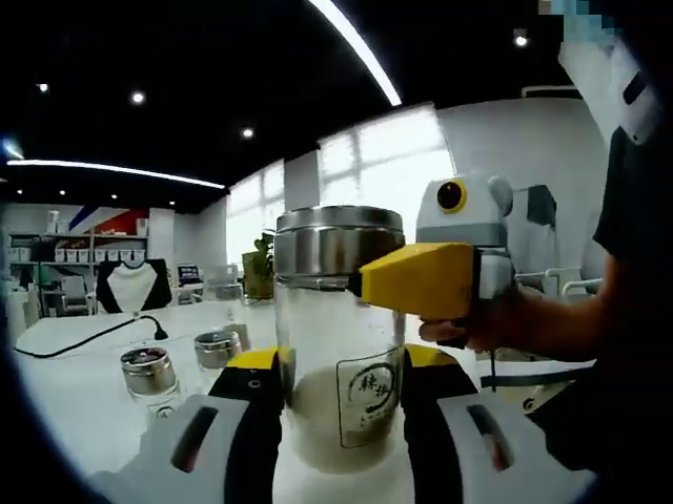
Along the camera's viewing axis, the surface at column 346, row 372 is 0.07 meters out.
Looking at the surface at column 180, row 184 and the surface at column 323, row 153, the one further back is the surface at column 180, row 184.
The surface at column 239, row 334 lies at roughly 0.34 meters from the camera.
